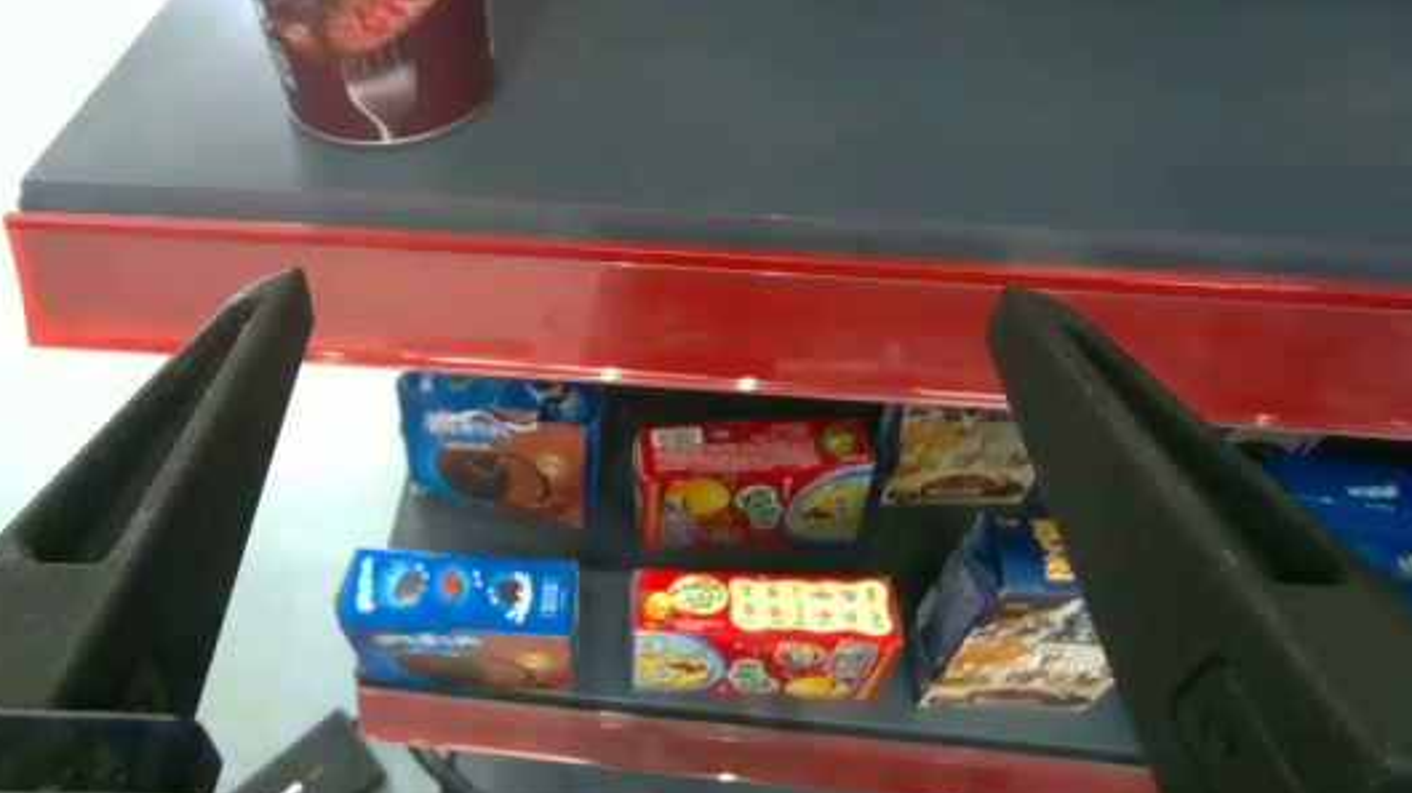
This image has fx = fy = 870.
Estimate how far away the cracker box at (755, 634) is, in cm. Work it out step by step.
Physical size ≈ 14.7 cm
Edges: (637, 630), (901, 640)
Size in pixels = sqrt((901 - 637)^2 + (640 - 630)^2) = 264 px
Depth = focal length * physical size / size in pixels = 870 * 14.7 / 264 = 48.4 cm
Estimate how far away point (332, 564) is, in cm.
117.1
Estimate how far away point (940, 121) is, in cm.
24.9
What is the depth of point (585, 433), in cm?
56.9
